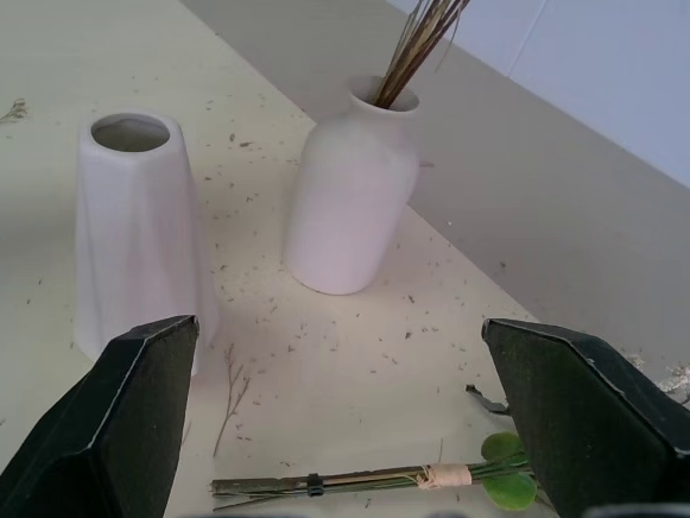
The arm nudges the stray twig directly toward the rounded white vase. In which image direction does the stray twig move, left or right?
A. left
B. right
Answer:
B
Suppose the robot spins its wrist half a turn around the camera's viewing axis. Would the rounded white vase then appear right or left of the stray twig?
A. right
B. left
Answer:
B
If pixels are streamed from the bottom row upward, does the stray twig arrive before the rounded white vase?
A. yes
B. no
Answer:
A
